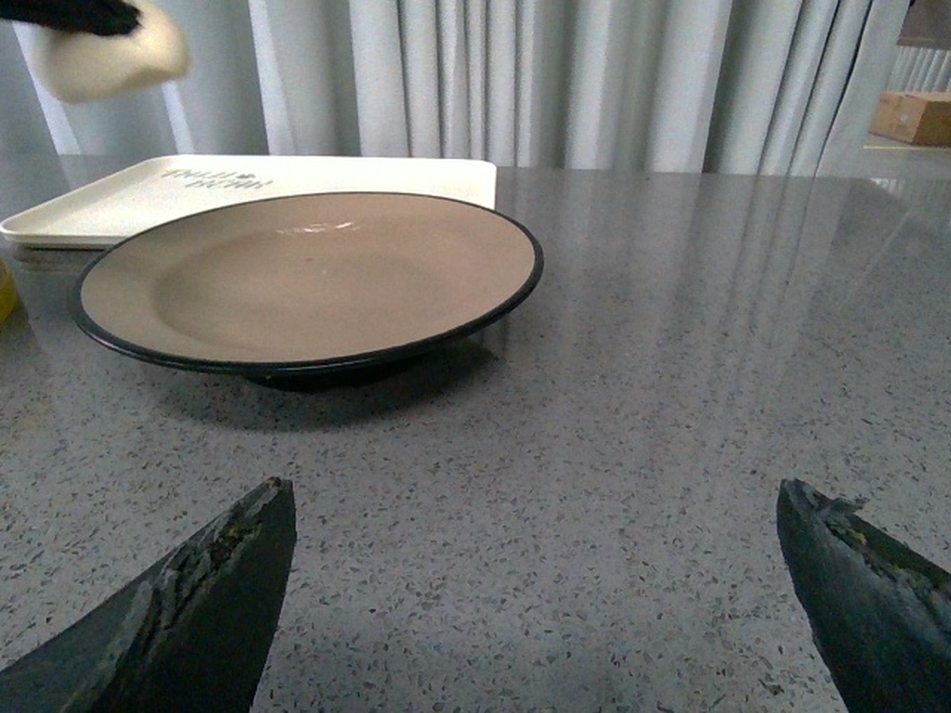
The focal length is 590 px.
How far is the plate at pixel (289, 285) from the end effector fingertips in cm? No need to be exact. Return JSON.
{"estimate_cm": 28}
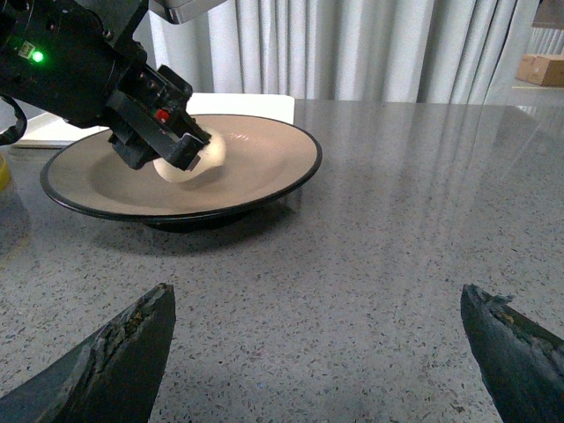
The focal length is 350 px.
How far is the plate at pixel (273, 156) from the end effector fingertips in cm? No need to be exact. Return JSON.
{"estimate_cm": 25}
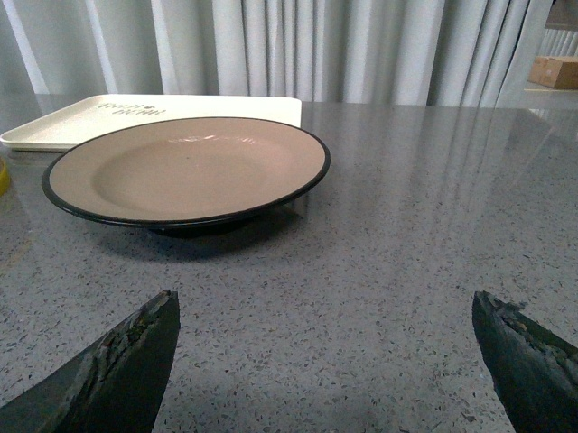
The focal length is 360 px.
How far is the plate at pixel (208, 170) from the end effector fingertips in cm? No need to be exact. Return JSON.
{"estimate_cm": 27}
